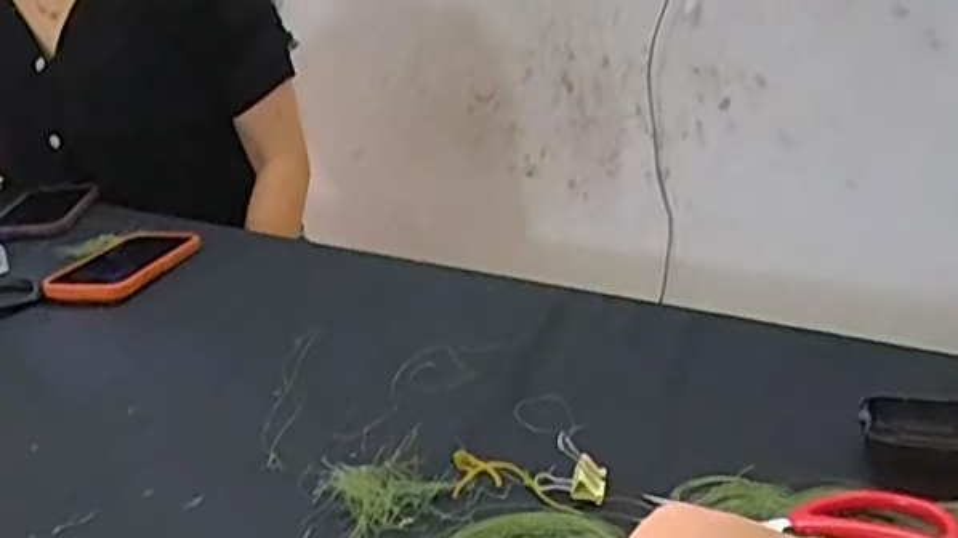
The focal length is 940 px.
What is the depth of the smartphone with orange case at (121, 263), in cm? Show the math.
Edge pixels: (58, 301), (192, 232)
True span ≈ 13.2 cm
Apparent span = √((192 - 58)² + (301 - 232)²) = 151 px
Distance = focal length × true span / apparent span = 940 × 13.2 / 151 = 82.2 cm
